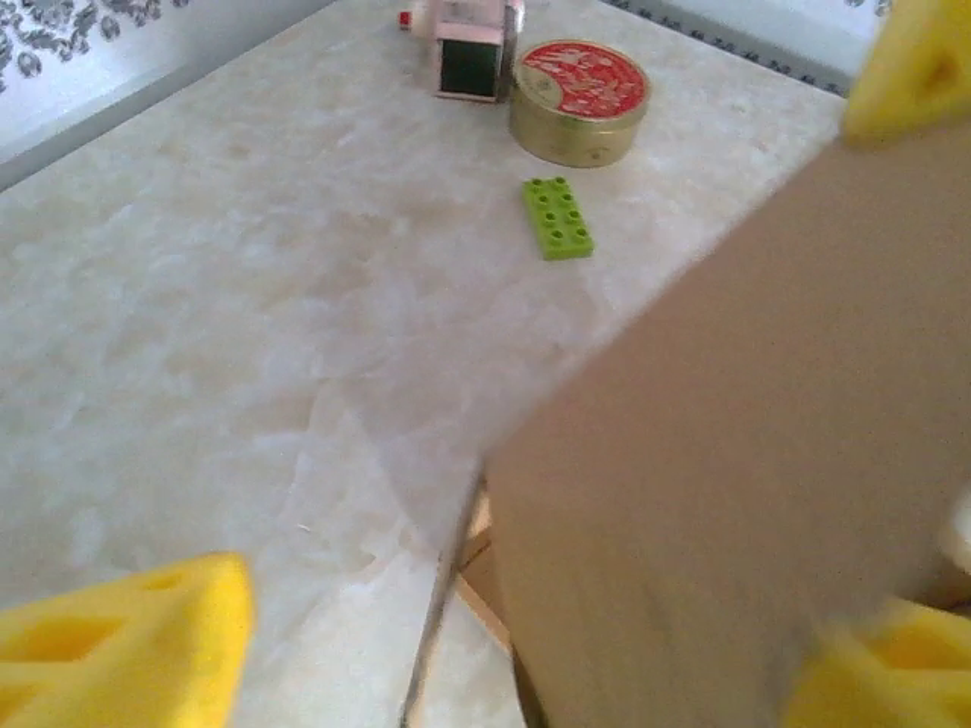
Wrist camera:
In a straight line, is the round tin at 578,100 within 24 in of where the gripper's fingertips are?
yes

gripper close to the green studded brick at 557,216: should it move right or left to line up?
right

To get the green studded brick at 557,216 onto the round tin at 578,100, is the required image direction down or up?
up

